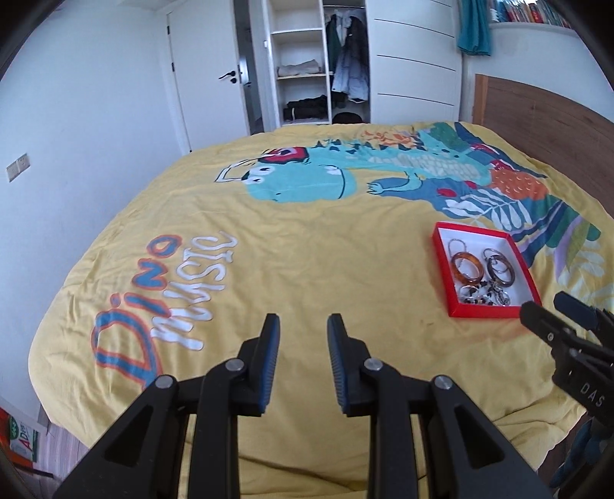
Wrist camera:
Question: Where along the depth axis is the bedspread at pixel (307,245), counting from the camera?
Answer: 46 cm.

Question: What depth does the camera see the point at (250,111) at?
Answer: 167 cm.

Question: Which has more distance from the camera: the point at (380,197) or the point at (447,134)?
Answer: The point at (447,134).

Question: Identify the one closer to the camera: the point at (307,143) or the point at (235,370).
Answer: The point at (235,370).

